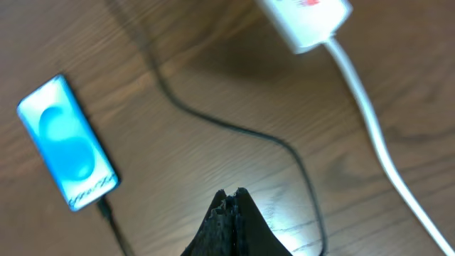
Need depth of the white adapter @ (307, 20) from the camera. The white adapter @ (307, 20) sits about 233 millimetres away.
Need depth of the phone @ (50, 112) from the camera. The phone @ (50, 112) sits about 283 millimetres away.
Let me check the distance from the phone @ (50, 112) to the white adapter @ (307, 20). Around 318 millimetres, point to point.
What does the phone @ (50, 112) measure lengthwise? 156 millimetres or so.
